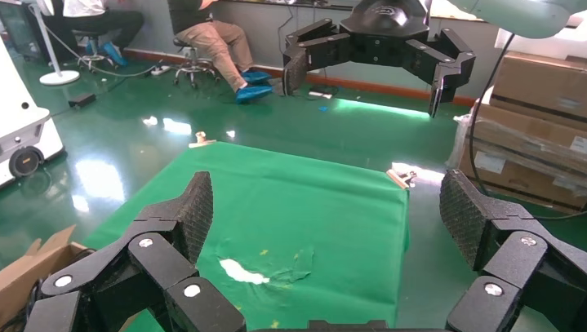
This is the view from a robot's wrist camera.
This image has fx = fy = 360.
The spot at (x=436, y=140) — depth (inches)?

100.9

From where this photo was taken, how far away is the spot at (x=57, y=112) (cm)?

298.0

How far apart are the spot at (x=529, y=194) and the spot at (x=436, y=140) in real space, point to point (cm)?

78.8

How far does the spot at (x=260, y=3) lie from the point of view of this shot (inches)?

132.1

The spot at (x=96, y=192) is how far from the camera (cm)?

211.9

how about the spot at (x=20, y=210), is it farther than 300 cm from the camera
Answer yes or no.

no

